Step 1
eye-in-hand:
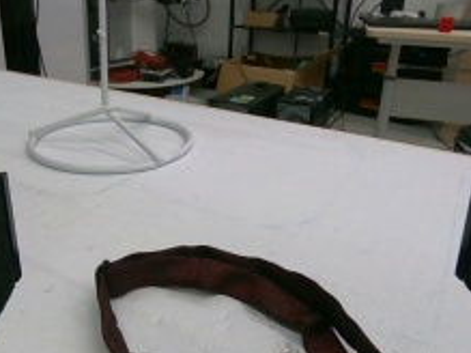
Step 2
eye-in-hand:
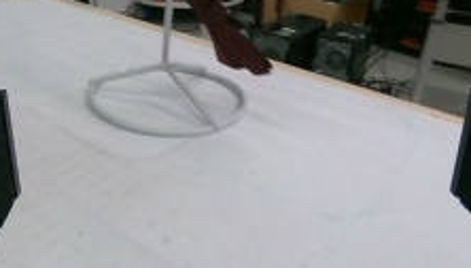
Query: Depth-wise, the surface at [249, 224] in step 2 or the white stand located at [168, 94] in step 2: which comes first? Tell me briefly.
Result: Should be the surface at [249, 224] in step 2.
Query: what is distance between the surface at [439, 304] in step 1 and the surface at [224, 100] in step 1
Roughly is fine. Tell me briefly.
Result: 156 cm or so.
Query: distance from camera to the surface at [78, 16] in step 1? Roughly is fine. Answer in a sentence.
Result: Its depth is about 216 cm.
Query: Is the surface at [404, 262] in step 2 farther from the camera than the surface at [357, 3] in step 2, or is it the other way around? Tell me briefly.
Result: The surface at [357, 3] in step 2.
